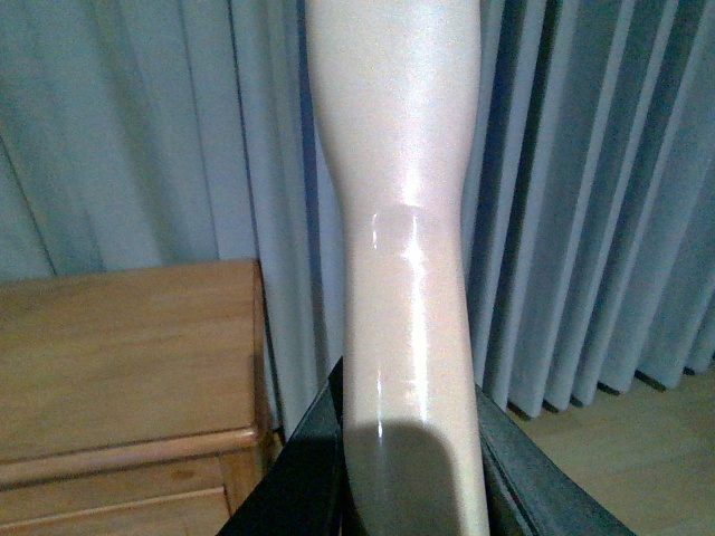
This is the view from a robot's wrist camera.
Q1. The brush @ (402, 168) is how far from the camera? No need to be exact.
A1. About 8 cm.

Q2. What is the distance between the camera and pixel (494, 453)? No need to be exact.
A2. Close to 7 cm.

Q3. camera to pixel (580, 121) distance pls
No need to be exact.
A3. Estimated at 78 cm.

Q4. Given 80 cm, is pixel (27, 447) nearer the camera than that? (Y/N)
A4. Y

